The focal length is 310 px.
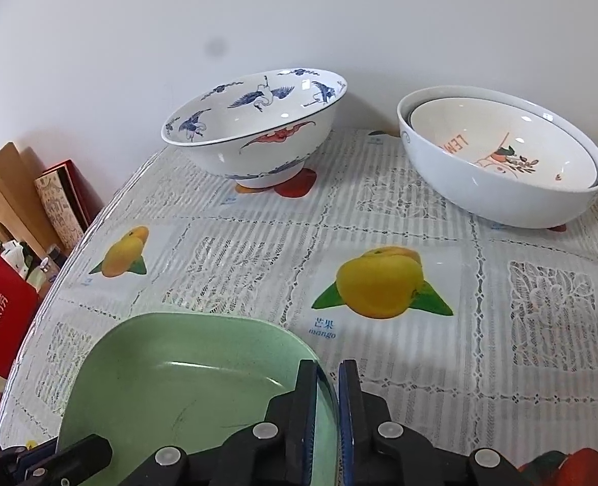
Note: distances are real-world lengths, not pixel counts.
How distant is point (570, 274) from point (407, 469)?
0.720ft

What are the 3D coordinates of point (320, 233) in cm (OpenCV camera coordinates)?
(1.6, -0.8, 24.6)

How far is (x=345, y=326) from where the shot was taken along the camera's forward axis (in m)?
0.18

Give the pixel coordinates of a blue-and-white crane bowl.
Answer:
[260,126]

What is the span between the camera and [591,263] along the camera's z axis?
0.573 ft

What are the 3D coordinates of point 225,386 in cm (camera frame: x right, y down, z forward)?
(-3.8, 7.1, 14.3)

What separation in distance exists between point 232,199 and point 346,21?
235 mm

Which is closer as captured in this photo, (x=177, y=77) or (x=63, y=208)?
(x=177, y=77)

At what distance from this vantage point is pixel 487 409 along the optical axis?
0.13 metres

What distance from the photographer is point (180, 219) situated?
0.30 meters

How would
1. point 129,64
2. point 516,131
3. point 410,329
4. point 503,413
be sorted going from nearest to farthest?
point 503,413
point 410,329
point 516,131
point 129,64

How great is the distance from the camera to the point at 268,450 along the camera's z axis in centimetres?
6.5

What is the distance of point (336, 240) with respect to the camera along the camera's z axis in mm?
238

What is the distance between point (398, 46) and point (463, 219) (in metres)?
0.21

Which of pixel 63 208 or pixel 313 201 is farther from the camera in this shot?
pixel 63 208

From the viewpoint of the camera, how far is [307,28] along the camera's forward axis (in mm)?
302

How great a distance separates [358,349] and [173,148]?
0.39m

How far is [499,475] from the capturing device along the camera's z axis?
0.04 metres
